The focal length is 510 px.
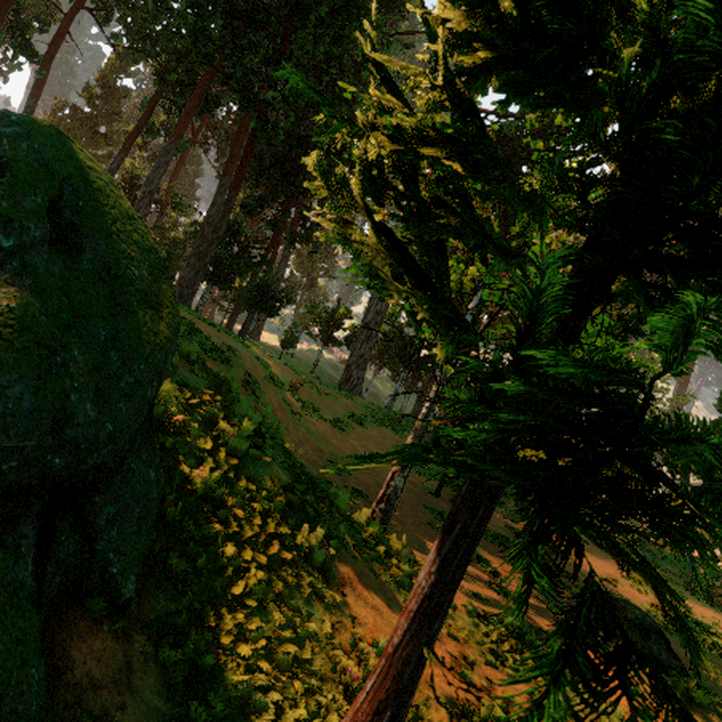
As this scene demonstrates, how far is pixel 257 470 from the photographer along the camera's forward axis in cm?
918

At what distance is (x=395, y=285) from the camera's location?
18.8 feet

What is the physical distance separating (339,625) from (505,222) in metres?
38.3

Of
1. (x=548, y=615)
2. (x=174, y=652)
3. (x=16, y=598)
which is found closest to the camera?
(x=16, y=598)

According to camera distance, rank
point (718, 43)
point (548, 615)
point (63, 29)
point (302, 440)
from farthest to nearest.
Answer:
point (63, 29) > point (302, 440) > point (548, 615) > point (718, 43)

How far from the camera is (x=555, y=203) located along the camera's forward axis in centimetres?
1356

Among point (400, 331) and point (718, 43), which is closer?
point (718, 43)

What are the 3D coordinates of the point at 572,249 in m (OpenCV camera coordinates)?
(1.01, -0.53, 2.46)

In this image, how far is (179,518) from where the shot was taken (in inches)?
269

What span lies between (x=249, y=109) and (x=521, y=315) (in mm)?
21786

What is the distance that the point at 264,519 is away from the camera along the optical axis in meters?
8.26

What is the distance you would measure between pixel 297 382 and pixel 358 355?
30.5ft

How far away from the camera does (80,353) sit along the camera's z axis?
16.6 ft

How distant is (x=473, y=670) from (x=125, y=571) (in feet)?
19.7

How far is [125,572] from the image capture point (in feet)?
17.6

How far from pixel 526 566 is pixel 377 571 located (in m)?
10.2

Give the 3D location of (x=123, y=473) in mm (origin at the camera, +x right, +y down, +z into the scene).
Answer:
(-2661, 1255, 5687)

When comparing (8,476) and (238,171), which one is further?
(238,171)

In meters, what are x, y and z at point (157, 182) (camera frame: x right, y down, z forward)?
(-12.61, -11.01, 30.77)

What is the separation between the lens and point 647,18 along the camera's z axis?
3692mm

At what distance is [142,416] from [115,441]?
668 mm

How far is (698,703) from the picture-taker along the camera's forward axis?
967cm

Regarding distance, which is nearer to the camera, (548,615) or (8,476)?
(8,476)
